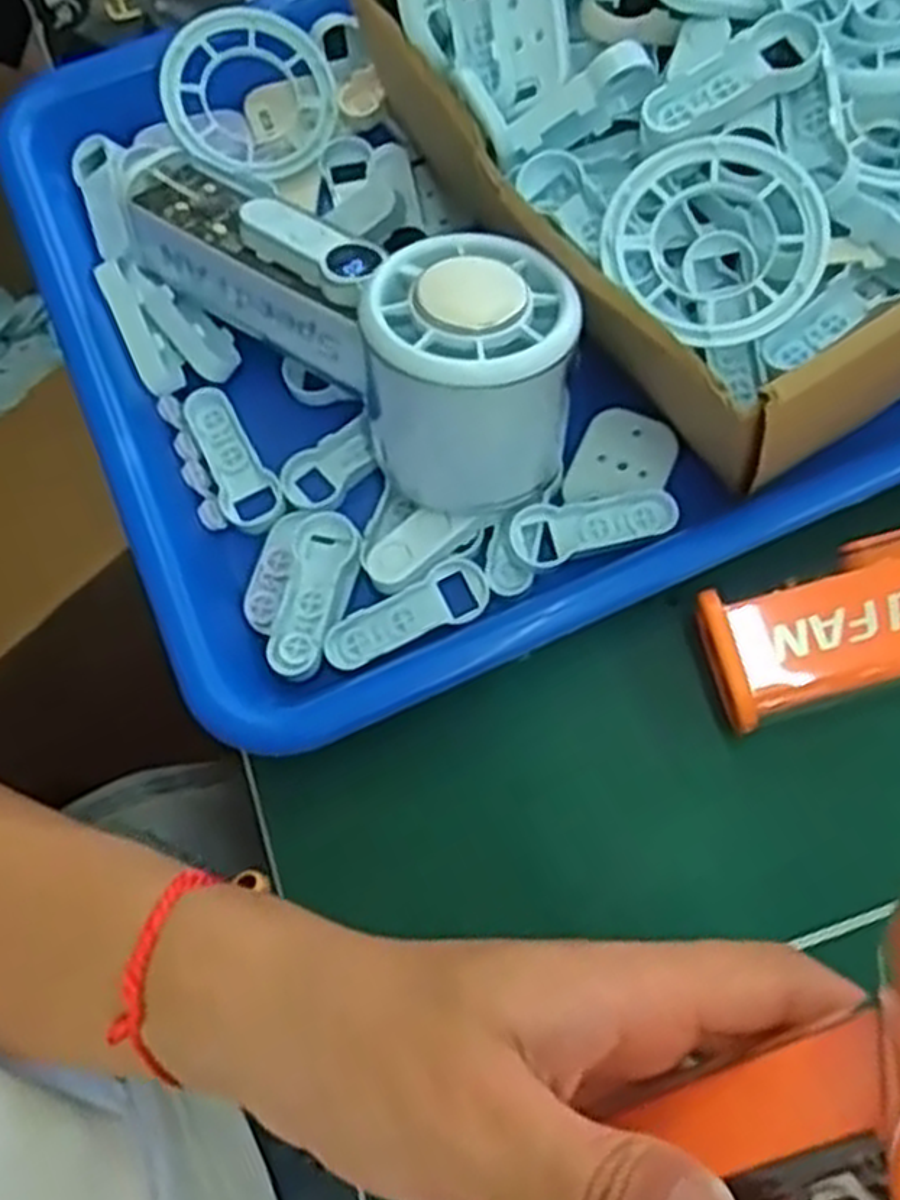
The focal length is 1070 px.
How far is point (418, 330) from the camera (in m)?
0.279
